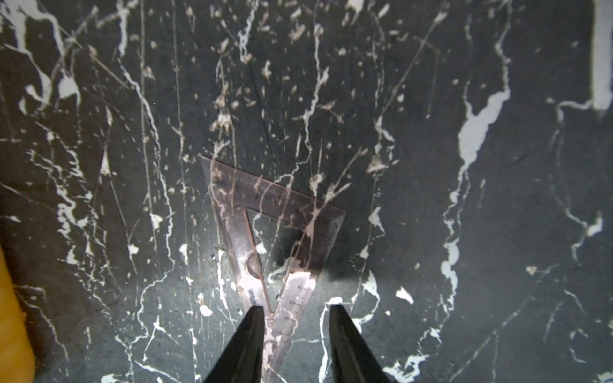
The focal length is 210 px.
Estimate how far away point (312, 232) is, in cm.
10.5
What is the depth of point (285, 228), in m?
0.11
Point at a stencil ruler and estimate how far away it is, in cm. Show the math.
Pixel: (241, 192)
Edge pixels: (233, 270), (333, 242)
Size in the image = √((333 − 233)² + (270 − 242)²) = 104 px
Actual size ≈ 5.4 cm
Distance from the camera = focal length × actual size / size in the image = 210 × 5.4 / 104 = 10.9 cm
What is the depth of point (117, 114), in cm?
9.6
